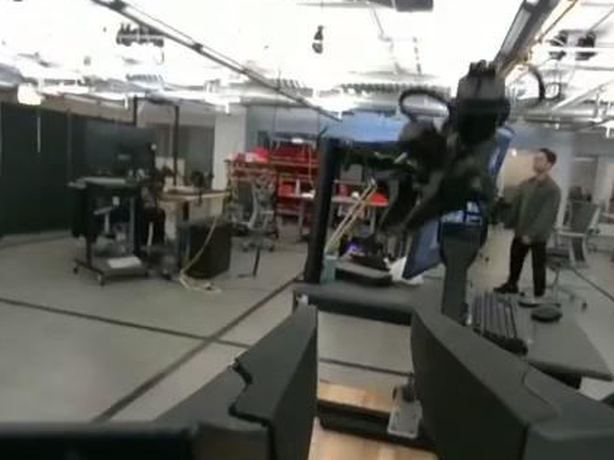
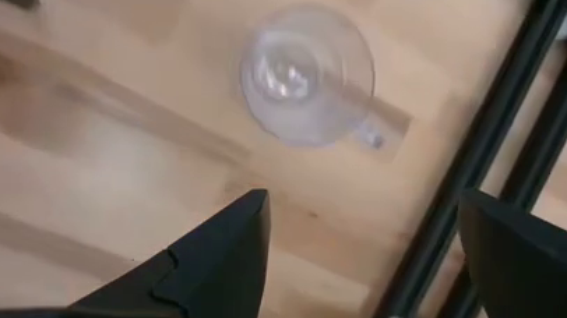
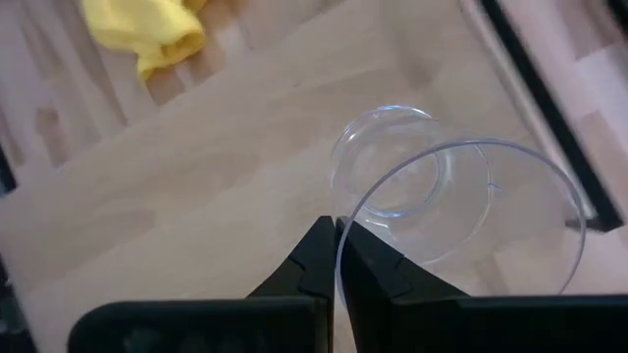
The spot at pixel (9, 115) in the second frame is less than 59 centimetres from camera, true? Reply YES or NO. YES.
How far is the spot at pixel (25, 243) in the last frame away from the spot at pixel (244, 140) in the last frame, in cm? 21
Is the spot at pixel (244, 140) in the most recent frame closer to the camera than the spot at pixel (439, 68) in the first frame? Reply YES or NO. YES.
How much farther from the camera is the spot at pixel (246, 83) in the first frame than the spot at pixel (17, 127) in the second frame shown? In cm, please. 508
